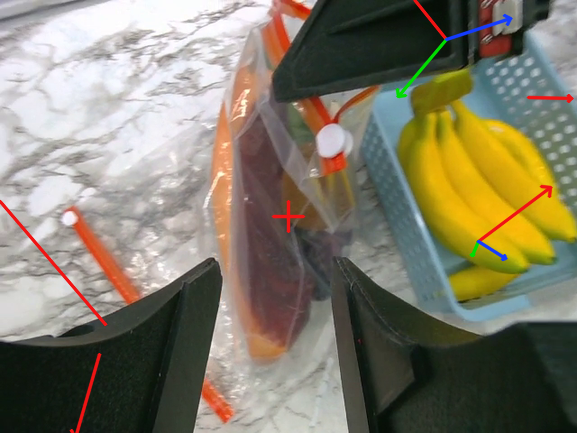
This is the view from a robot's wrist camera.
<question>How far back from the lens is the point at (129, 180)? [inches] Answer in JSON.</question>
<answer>{"answer_in": 15.3}</answer>
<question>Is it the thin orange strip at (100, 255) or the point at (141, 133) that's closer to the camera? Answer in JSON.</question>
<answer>{"answer": "thin orange strip at (100, 255)"}</answer>
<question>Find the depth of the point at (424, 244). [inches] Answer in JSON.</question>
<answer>{"answer_in": 12.2}</answer>
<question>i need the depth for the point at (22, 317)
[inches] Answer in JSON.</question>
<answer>{"answer_in": 13.3}</answer>
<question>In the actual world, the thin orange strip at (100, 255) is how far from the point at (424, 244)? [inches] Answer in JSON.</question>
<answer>{"answer_in": 12.2}</answer>
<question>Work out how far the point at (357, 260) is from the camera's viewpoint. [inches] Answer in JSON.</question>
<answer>{"answer_in": 14.9}</answer>
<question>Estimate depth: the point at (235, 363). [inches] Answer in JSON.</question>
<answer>{"answer_in": 13.3}</answer>
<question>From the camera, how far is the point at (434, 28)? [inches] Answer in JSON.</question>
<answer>{"answer_in": 5.0}</answer>
